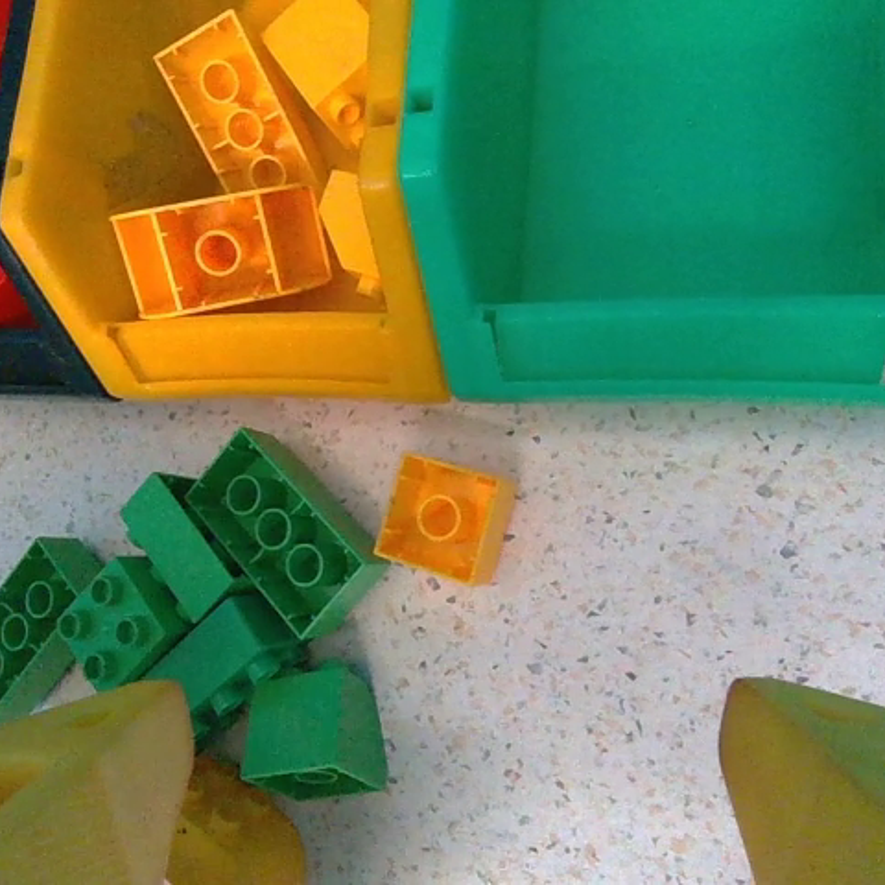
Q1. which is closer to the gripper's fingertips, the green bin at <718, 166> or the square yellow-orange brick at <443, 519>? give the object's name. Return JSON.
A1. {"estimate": "square yellow-orange brick"}

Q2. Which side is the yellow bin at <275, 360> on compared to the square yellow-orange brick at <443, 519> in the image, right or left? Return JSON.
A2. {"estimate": "left"}

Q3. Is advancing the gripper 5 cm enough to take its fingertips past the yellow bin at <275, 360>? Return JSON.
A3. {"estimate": false}

